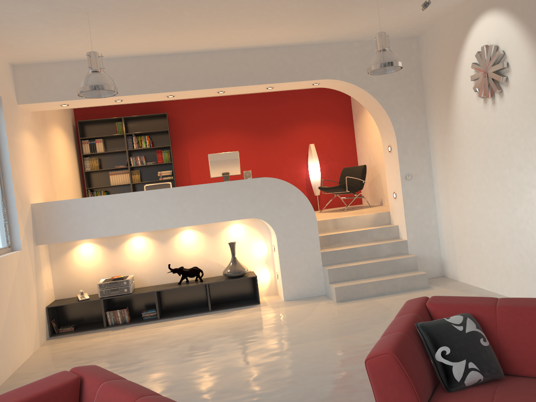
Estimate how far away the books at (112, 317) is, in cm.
624.4
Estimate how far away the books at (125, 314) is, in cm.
626.9
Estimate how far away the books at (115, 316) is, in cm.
625.1
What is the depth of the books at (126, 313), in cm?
627.2
